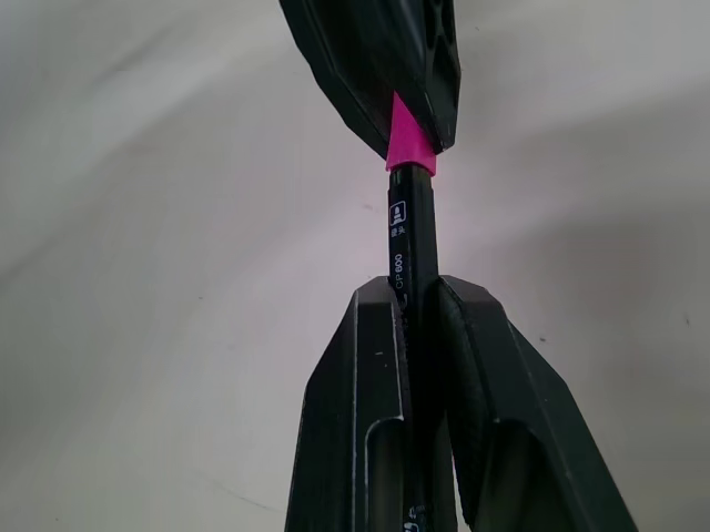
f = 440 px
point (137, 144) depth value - 223 mm.
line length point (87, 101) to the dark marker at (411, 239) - 231 mm.
